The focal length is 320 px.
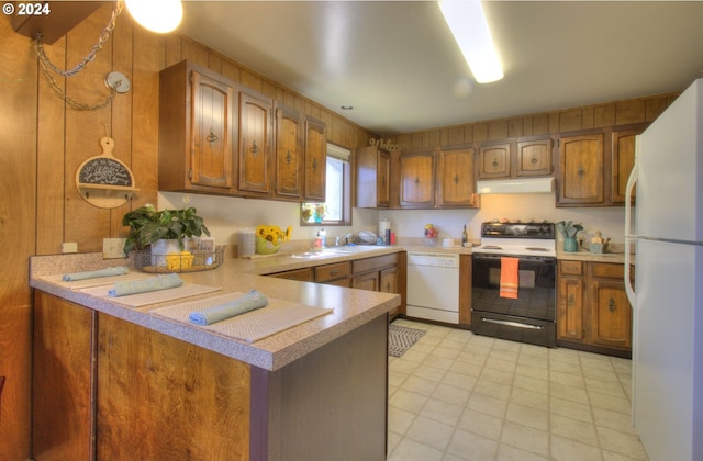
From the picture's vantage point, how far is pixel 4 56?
4.85 feet

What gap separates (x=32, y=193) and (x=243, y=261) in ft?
3.74

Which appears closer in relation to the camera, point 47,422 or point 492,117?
point 47,422

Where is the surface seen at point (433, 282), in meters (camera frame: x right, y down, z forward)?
(0.92, 0.59, 3.63)

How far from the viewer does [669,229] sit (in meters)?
1.36

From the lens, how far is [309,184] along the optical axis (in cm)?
293

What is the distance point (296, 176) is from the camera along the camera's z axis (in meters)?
2.74

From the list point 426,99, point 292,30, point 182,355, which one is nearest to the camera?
point 182,355

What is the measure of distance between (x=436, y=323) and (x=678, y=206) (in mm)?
2666

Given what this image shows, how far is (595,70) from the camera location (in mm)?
2596

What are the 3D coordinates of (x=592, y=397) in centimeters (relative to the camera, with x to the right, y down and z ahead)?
(164, 114, 218)

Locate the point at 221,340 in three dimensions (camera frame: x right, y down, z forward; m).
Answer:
(-0.31, 0.27, 0.78)

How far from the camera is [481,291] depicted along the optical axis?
3.33 m

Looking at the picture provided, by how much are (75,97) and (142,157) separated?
16.1 inches

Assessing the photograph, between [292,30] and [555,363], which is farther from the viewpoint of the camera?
[555,363]

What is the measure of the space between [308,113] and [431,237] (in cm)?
218

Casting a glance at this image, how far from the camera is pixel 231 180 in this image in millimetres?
2154

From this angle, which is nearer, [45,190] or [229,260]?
[45,190]

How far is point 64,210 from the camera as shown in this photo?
5.39 ft

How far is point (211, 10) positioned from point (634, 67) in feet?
10.2

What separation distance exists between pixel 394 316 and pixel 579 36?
3051 millimetres

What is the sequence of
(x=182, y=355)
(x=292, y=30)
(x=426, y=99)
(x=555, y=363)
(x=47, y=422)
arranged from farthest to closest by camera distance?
1. (x=426, y=99)
2. (x=555, y=363)
3. (x=292, y=30)
4. (x=47, y=422)
5. (x=182, y=355)

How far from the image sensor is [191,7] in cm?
185
